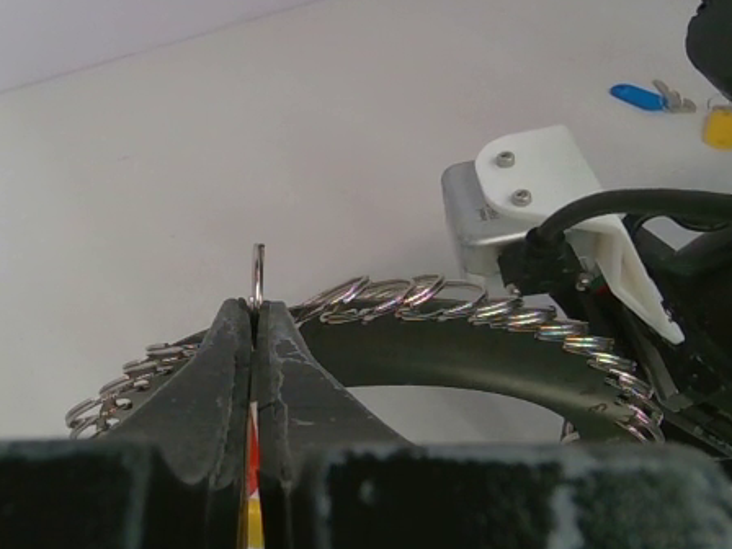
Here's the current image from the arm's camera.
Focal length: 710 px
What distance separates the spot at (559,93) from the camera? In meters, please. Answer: Approximately 0.621 m.
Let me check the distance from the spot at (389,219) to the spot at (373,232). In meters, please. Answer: Approximately 0.018 m.
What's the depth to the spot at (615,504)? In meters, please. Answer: Approximately 0.034 m.
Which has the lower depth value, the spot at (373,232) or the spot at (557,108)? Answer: The spot at (373,232).
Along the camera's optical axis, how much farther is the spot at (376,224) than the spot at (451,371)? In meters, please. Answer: Approximately 0.322 m.
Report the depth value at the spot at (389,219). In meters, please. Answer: Approximately 0.492 m.
